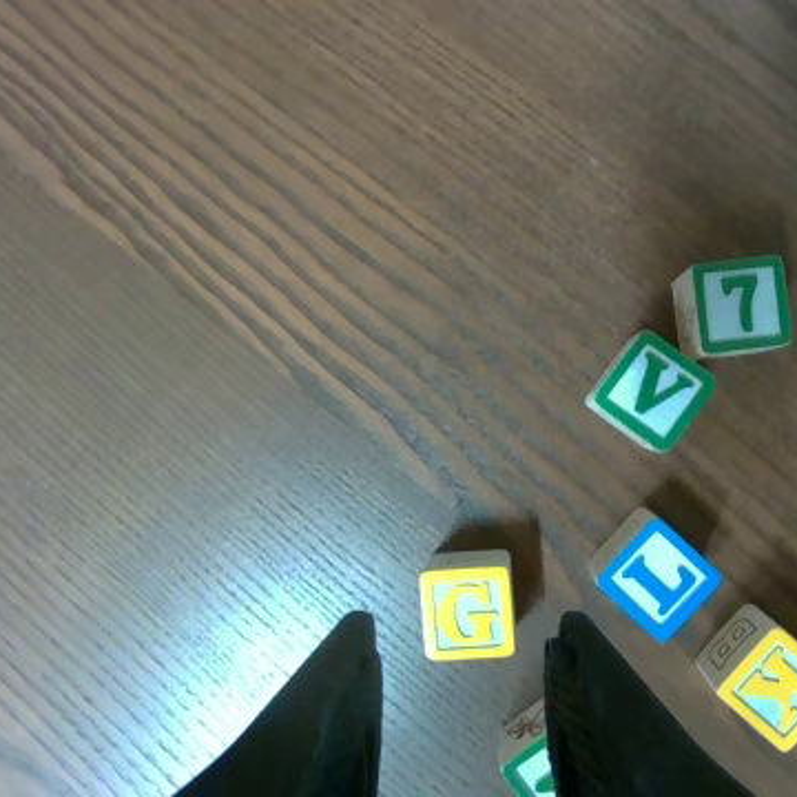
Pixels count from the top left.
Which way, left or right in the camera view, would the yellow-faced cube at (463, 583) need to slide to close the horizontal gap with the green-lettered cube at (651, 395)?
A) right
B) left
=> A
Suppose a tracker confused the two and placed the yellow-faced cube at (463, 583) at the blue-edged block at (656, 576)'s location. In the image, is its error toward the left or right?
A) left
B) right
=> B
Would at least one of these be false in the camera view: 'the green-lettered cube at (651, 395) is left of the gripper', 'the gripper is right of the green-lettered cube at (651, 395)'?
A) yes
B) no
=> A
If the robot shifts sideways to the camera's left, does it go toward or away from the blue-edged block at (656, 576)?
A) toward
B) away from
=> B
